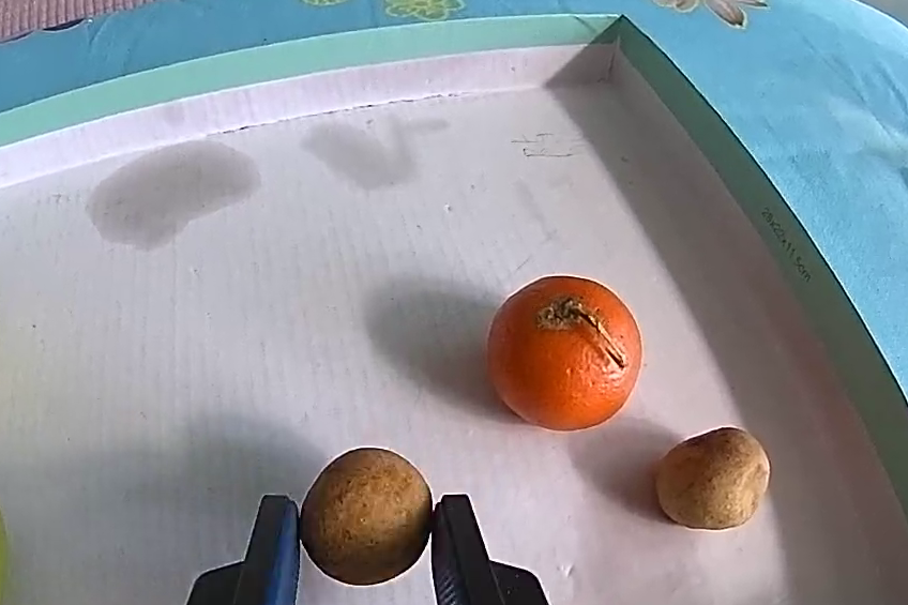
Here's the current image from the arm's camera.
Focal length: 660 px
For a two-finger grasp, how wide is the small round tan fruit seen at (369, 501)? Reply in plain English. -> Around 0.023 m across.
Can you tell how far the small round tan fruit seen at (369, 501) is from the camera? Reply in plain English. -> I'd estimate 0.115 m.
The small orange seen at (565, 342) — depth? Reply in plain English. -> Looks like 0.130 m.
